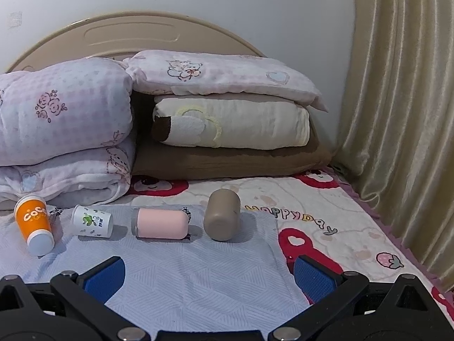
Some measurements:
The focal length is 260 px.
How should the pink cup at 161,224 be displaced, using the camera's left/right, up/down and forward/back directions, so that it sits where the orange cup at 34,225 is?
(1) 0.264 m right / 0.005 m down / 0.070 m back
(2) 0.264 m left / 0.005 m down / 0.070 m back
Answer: (2)
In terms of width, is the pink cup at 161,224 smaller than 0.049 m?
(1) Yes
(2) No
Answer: (2)
